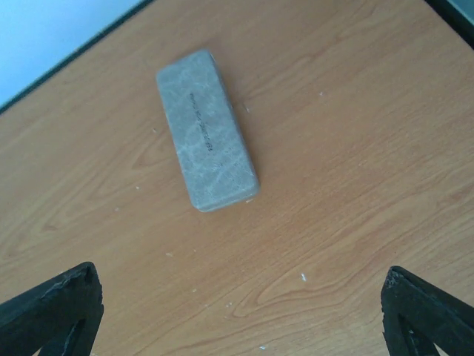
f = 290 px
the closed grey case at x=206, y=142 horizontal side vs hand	left
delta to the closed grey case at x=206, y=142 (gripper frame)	1.3 inches left, 1.1 inches down, 7.7 inches forward
